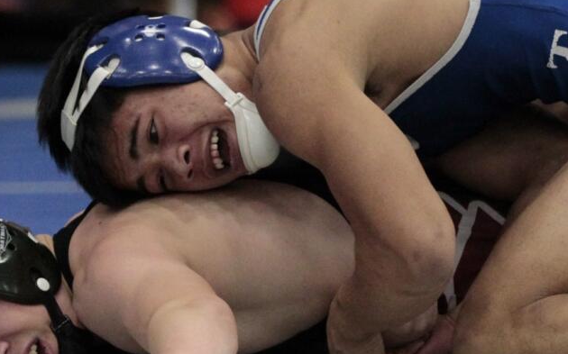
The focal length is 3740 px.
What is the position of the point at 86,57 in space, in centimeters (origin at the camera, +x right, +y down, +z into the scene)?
(-27, -16, 506)

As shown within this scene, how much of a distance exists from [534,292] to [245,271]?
1.32 ft

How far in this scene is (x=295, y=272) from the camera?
4980mm

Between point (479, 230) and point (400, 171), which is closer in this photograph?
point (400, 171)

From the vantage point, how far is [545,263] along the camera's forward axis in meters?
4.75

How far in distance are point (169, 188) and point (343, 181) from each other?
0.67 meters

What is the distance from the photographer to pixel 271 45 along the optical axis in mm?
4673

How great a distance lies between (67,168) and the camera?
5238 millimetres

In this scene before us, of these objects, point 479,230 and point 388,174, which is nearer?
point 388,174

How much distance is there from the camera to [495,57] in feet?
16.2

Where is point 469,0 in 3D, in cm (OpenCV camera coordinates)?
(24, -23, 493)

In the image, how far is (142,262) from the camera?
4.72 metres

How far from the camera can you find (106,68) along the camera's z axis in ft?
16.3

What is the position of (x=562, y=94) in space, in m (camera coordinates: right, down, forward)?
(0.38, -0.11, 5.07)

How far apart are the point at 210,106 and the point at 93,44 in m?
0.24

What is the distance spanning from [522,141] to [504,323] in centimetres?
60

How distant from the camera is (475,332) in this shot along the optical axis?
4.77 m

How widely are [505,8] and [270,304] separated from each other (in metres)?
0.50

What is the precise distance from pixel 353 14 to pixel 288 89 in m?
0.23

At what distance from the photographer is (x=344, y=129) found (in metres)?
4.40
